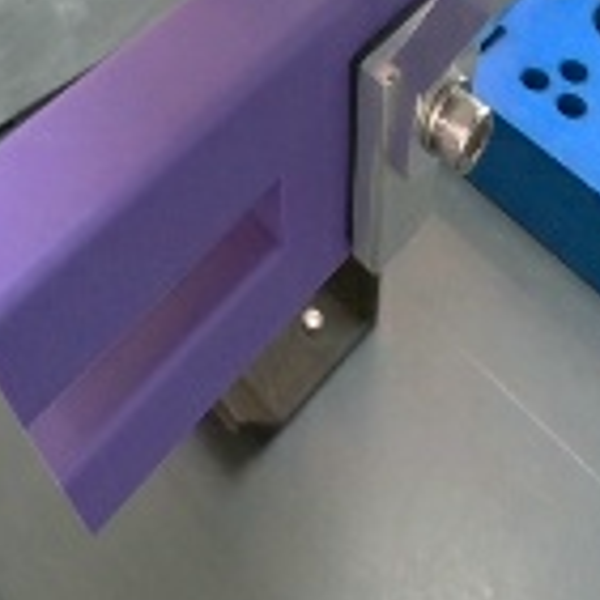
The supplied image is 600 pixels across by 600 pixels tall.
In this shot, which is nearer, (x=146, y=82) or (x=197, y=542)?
(x=146, y=82)

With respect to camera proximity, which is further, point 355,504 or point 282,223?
point 355,504

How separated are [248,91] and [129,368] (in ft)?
0.14

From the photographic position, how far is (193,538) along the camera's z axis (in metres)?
0.33

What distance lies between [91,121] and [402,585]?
260mm

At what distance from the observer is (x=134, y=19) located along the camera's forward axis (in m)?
0.52

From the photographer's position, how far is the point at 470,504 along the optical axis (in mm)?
331

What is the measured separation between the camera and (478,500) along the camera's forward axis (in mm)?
332

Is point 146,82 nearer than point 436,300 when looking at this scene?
Yes

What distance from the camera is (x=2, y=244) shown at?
8.5 cm

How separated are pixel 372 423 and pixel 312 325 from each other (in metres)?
0.05

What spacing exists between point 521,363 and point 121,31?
34.8 cm

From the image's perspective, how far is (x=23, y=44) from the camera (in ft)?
1.57

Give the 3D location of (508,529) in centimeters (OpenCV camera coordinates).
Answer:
(10.3, 8.5, 32.4)

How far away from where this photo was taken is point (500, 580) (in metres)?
0.31

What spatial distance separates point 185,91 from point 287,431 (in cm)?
26.6

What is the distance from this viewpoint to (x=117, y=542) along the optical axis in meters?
0.33

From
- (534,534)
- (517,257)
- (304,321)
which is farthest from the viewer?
(517,257)

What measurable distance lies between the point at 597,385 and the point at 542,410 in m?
0.04

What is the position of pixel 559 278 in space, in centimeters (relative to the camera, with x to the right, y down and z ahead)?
(15.7, -1.0, 39.9)

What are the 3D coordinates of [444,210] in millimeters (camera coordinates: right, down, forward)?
(94, -43, 429)

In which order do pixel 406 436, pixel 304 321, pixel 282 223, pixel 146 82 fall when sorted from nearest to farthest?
pixel 146 82 < pixel 282 223 < pixel 406 436 < pixel 304 321

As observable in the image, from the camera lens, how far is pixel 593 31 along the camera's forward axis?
435 millimetres
